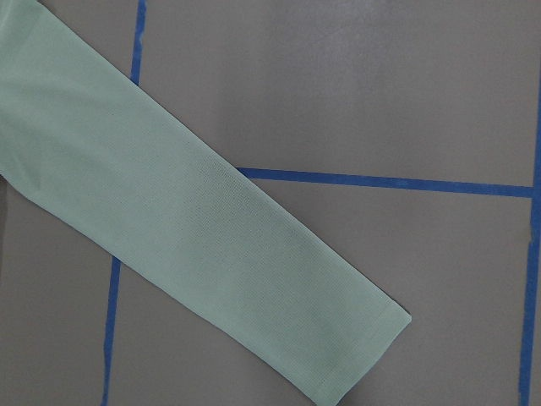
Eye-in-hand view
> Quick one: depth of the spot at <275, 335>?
It's 15 in away.
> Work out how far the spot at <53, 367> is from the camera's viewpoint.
Maybe 16 in.
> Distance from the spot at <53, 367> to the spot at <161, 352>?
approx 5 in
